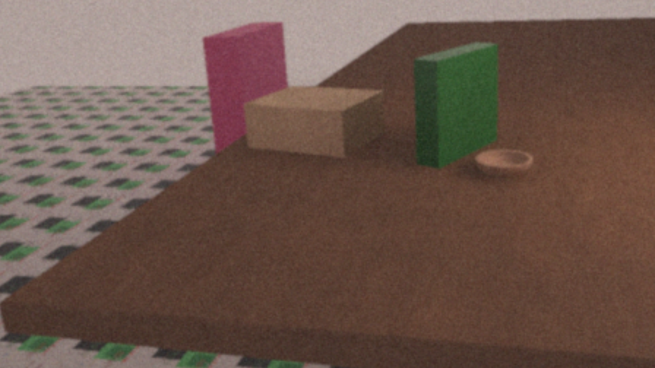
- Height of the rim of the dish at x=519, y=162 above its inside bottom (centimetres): 1.3 cm
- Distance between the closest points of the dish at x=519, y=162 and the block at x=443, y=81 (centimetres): 3.7 cm
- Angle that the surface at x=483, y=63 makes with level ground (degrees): 90°
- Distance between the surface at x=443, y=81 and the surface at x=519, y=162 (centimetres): 13.5 cm
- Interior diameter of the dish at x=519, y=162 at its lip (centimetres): 5.8 cm
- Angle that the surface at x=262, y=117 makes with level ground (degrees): 90°
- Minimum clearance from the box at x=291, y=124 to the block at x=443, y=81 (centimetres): 10.0 cm
